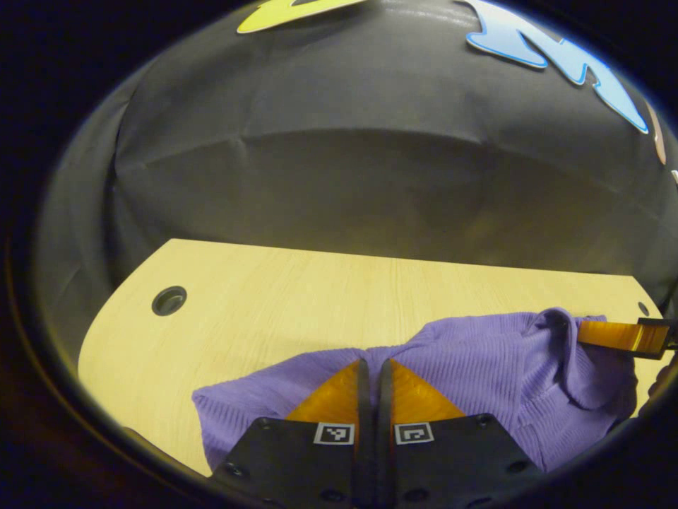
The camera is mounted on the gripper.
[request] Which one is more distant from the lens: the surface at (353, 170) or the surface at (218, 344)?
[reply] The surface at (353, 170)
[request] What is the distance between the camera and the surface at (494, 184)?
[reply] 22.8 cm
[request] Would you say the surface at (296, 287) lies more than 41 cm from where the camera is? (Y/N)
[reply] N
[request] So how far is the surface at (353, 170) from the surface at (296, 287)?
[reply] 17.4 cm
